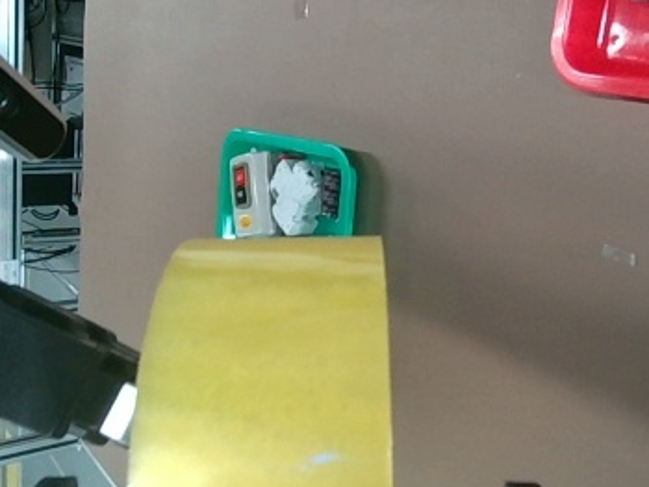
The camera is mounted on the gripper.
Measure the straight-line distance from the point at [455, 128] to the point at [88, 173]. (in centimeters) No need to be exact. ~96 cm
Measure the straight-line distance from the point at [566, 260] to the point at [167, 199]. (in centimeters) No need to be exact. ~73 cm
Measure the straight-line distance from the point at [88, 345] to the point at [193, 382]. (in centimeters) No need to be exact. ~9 cm
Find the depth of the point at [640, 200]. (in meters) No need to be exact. It's about 0.52 m away.
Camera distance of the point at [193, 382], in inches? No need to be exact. Estimated at 9 in.
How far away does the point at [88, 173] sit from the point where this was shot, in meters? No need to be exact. Estimated at 1.43 m.
